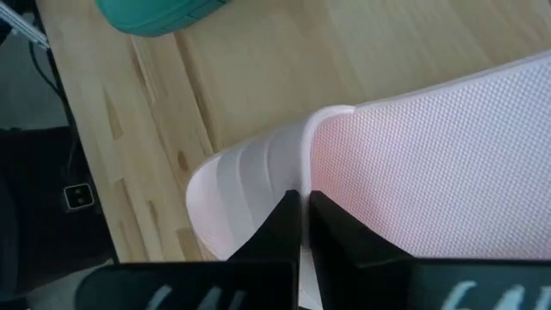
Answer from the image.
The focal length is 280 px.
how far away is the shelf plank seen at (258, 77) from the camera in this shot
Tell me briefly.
The distance from the camera to the shelf plank seen at (258, 77) is 0.376 m.
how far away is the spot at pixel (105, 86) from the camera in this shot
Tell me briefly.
The distance from the camera to the spot at pixel (105, 86) is 0.520 m.
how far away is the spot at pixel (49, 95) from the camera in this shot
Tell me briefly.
The distance from the camera to the spot at pixel (49, 95) is 0.609 m.
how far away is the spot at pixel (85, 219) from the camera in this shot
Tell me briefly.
The distance from the camera to the spot at pixel (85, 219) is 0.557 m.
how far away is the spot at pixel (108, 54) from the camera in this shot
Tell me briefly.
The distance from the camera to the spot at pixel (108, 54) is 0.507 m.
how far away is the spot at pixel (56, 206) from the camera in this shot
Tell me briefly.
The distance from the camera to the spot at pixel (56, 206) is 0.530 m.
